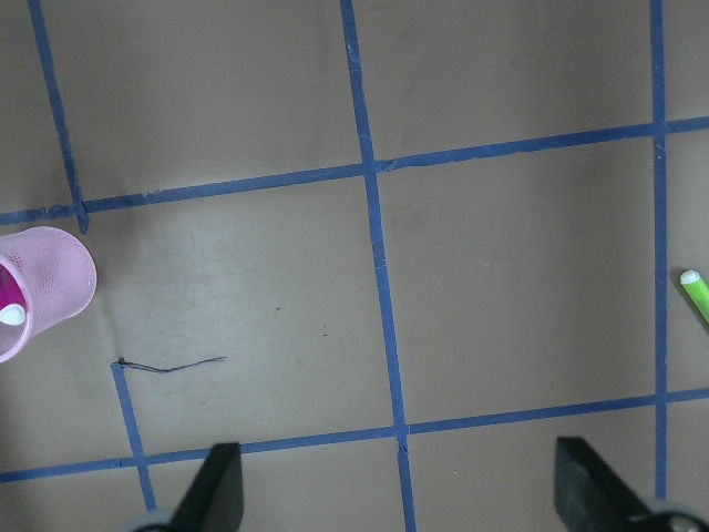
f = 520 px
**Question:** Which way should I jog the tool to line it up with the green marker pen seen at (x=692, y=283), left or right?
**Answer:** right

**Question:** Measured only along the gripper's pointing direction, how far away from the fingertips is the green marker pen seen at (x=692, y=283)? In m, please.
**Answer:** 0.274

